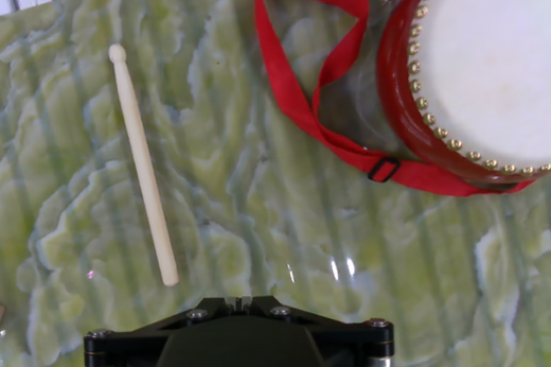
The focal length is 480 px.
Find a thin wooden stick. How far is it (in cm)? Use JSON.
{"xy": [117, 52], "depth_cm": 44.1}
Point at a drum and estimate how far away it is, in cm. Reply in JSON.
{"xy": [477, 70], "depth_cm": 32.9}
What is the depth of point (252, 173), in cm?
45.4
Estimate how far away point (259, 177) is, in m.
0.454
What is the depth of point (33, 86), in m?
0.456
